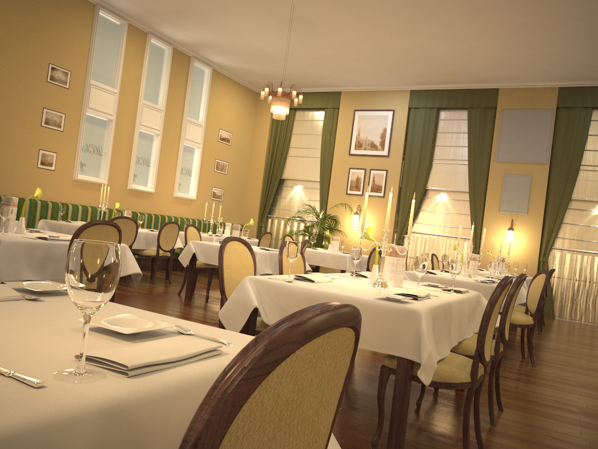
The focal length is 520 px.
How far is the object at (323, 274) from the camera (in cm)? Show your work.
Endpoints: (310, 274), (334, 276)
True size ~ 16.2 cm
Size in the image = sqrt((334 - 310)**2 + (276 - 274)**2) = 24 px
Depth = focal length * true size / size in the image = 520 * 16.2 / 24 = 351.0 cm
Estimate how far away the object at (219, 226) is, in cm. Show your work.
Endpoints: (220, 217), (219, 236)
True size ~ 37.2 cm
Size in the image = sqrt((220 - 219)**2 + (236 - 217)**2) = 19 px
Depth = focal length * true size / size in the image = 520 * 37.2 / 19 = 1018.1 cm
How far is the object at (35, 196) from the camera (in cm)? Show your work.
Endpoints: (38, 187), (18, 232)
True size ~ 38.9 cm
Size in the image = sqrt((38 - 18)**2 + (232 - 187)**2) = 49 px
Depth = focal length * true size / size in the image = 520 * 38.9 / 49 = 412.8 cm
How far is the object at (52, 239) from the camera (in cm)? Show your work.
Endpoints: (34, 238), (70, 239)
True size ~ 26.4 cm
Size in the image = sqrt((70 - 34)**2 + (239 - 238)**2) = 36 px
Depth = focal length * true size / size in the image = 520 * 26.4 / 36 = 381.3 cm
